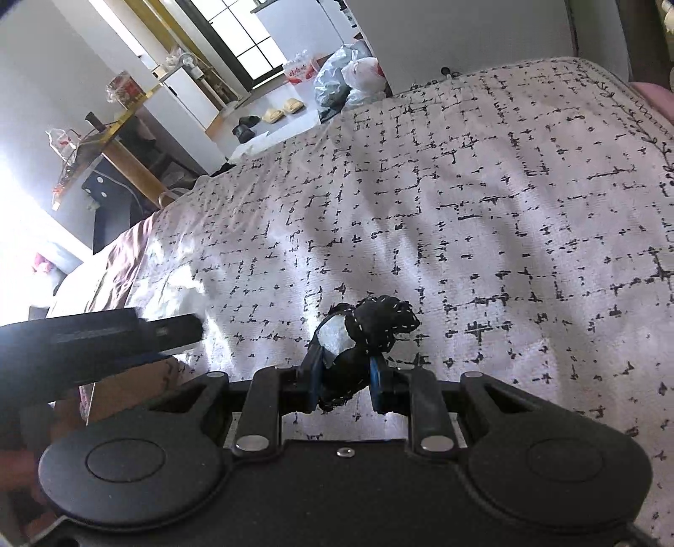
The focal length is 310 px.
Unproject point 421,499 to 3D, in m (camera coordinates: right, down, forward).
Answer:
(0.012, 0.037, 0.042)

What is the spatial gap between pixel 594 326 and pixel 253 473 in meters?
0.20

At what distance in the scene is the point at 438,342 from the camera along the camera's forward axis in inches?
7.85

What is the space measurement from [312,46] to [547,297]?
2.54 m

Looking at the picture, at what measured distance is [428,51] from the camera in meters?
1.01

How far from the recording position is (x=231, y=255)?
0.37 meters

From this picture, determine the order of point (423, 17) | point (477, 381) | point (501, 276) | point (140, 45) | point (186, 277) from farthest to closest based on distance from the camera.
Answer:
point (140, 45) > point (423, 17) > point (186, 277) > point (501, 276) > point (477, 381)

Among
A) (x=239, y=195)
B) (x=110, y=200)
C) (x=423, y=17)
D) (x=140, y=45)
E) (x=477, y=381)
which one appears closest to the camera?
(x=477, y=381)

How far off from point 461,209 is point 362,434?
190 mm

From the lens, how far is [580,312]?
0.529 feet

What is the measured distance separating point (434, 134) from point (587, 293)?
23.8 cm

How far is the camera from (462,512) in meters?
0.04

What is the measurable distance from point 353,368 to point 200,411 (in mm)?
62

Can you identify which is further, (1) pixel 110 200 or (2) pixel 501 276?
(1) pixel 110 200

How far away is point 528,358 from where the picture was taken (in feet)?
0.53

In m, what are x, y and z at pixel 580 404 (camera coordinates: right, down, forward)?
(0.132, 0.072, 0.130)

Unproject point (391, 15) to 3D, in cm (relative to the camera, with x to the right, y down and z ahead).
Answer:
(17.2, -101.9, 89.5)

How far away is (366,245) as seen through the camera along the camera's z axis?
0.917 feet

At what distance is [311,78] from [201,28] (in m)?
1.40

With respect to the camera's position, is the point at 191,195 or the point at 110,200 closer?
the point at 191,195

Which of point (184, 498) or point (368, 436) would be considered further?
point (368, 436)

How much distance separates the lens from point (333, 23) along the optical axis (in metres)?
1.76

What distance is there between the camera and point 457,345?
0.629ft
